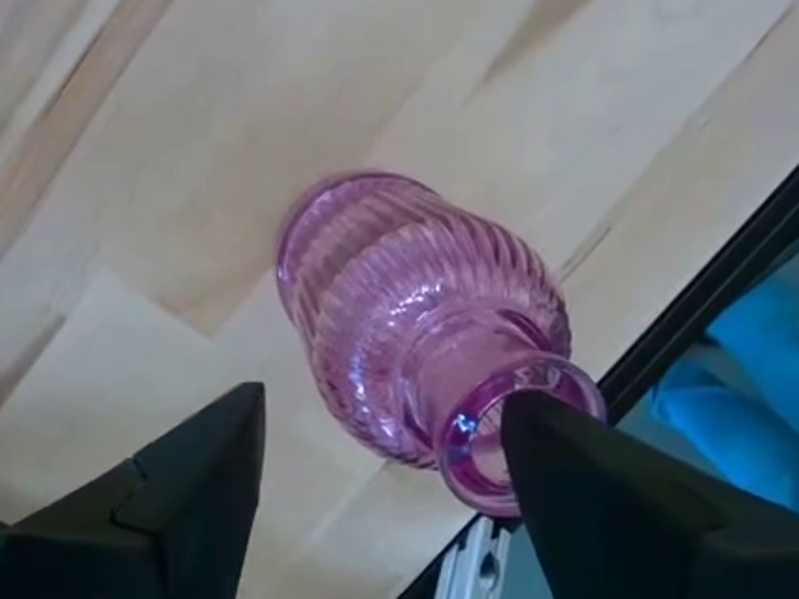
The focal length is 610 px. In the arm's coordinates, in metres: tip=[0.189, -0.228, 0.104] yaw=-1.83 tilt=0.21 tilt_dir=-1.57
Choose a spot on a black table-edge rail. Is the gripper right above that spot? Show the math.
Black table-edge rail: pixel (767, 234)
Where the gripper would land: (374, 379)
Offset right in the image ≈ 0.188 m
Offset up in the image ≈ 0.006 m
Image right, in the arm's axes = (cos(yaw), sin(yaw)) = (cos(-1.83), sin(-1.83)) = (-0.256, -0.967)
Image up, in the arm's axes = (-sin(yaw), cos(yaw)) = (0.967, -0.256)
Move = offset right × image right + offset up × image up = 0.188 × (-0.256, -0.967) + 0.006 × (0.967, -0.256) = (-0.042, -0.183) m
Target = tip + move = (0.189, -0.228) + (-0.042, -0.183) = (0.147, -0.411) m
Length of the move = √((-0.042)² + (-0.183)²) = 0.188 m
Lined up (within 0.02 m)? 0.188 ≥ 0.02, so no
